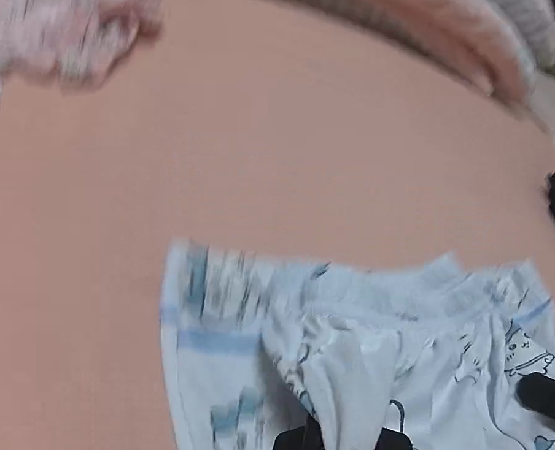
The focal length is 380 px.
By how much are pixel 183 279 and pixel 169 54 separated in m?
0.255

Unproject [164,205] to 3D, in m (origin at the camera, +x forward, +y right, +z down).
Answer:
(0.209, -0.064, -0.013)

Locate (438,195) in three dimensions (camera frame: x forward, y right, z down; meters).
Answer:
(0.308, 0.137, -0.029)

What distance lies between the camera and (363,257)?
230 mm

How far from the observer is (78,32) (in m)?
0.288

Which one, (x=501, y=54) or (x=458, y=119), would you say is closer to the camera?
(x=458, y=119)

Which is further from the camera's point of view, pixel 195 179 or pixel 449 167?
pixel 449 167

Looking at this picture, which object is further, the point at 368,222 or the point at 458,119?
the point at 458,119

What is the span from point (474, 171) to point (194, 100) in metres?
0.292

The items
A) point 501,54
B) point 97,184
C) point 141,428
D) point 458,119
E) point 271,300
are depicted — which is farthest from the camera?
point 501,54

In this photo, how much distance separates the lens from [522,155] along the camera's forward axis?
48.7 centimetres

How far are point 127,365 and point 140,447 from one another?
0.036 meters

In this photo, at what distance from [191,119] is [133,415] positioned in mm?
204

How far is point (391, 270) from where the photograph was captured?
9.03 inches

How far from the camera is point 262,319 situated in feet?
0.535

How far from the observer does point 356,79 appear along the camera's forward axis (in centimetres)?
41.4

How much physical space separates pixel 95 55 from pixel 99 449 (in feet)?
1.023

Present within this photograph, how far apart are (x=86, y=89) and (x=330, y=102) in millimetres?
220

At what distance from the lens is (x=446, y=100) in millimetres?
493

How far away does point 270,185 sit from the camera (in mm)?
246

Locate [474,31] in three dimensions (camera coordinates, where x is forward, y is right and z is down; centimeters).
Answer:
(54.6, 32.3, -36.6)

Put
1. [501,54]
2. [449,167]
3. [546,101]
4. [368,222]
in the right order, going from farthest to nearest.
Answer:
[546,101] → [501,54] → [449,167] → [368,222]

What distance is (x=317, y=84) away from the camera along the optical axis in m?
0.369
